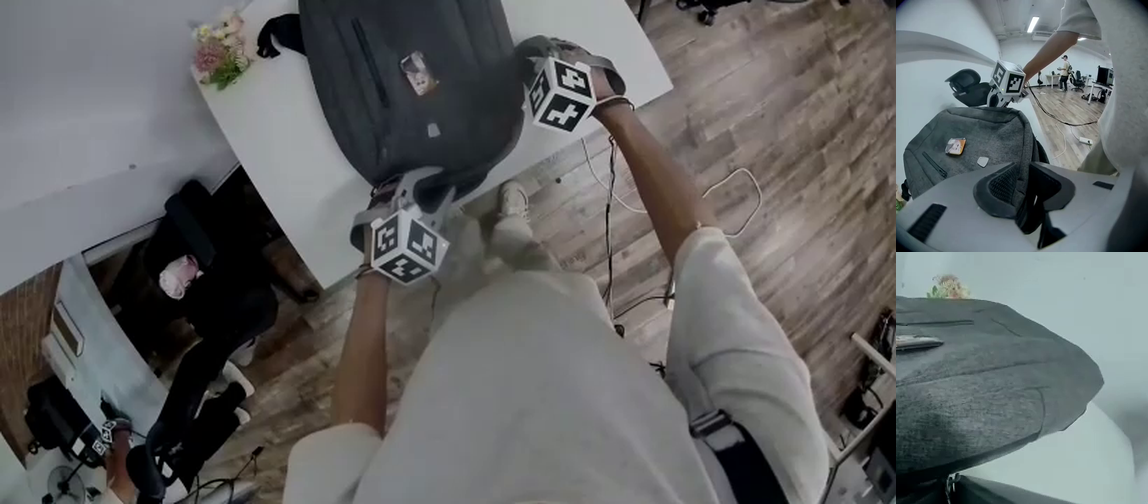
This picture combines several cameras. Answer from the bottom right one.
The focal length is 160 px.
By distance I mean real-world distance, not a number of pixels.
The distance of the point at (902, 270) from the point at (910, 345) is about 822 millimetres.
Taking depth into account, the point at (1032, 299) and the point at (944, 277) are 326 millimetres apart.
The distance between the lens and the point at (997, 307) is 341 millimetres.
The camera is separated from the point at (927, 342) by 157 millimetres.
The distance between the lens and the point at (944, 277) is 428 millimetres.
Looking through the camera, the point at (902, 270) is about 579 millimetres away.
